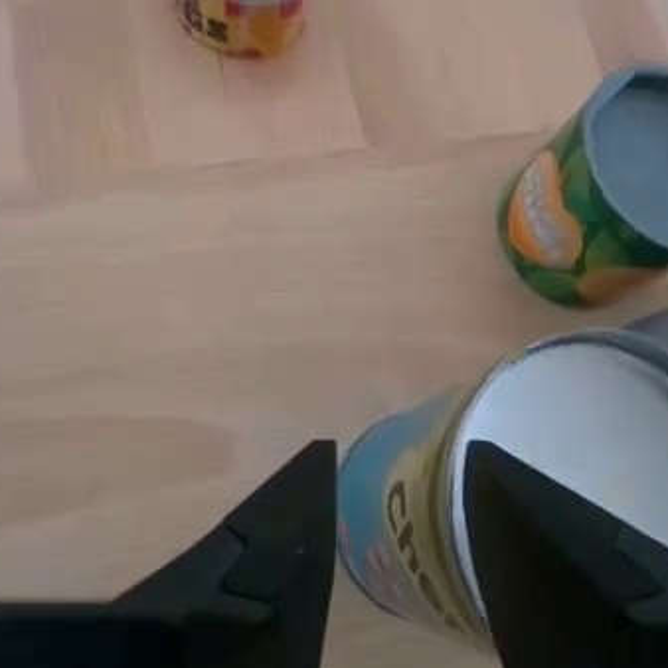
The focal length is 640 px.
By how much should the gripper move forward to bring its tips level with the orange-label can?
Answer: Approx. 10.2 cm.
For the tool to point directly at the orange-label can, does it move up or down in the camera picture?
Answer: Up.
The orange-label can: left or right of the hand?
Answer: Right.
